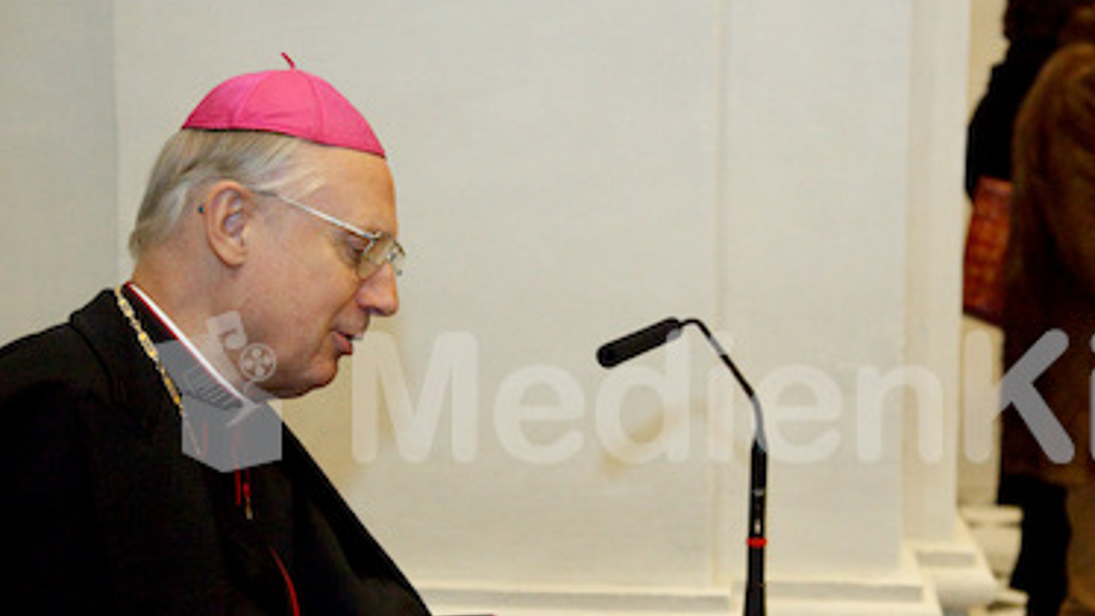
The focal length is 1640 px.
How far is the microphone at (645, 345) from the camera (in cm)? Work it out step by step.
Opposite edges: (596, 360), (684, 324)
True span parallel to the image plane ≈ 14.6 cm
Span in the image = √((684 − 596)² + (360 − 324)²) = 95 px
Distance = focal length × true span ÷ span in the image = 1640 × 14.6 ÷ 95 = 252.0 cm
